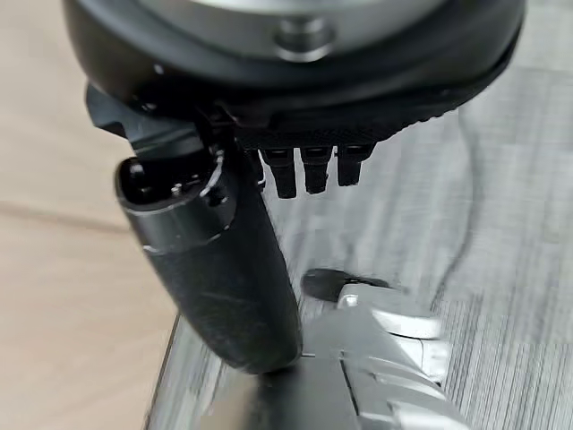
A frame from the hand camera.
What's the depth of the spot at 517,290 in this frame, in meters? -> About 0.529 meters.
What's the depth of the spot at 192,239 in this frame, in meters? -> About 0.064 meters.
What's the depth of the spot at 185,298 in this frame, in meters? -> About 0.074 meters.
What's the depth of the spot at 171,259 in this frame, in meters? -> About 0.066 meters.
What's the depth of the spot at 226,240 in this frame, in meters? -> About 0.067 meters.
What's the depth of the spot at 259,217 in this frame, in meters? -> About 0.073 meters.
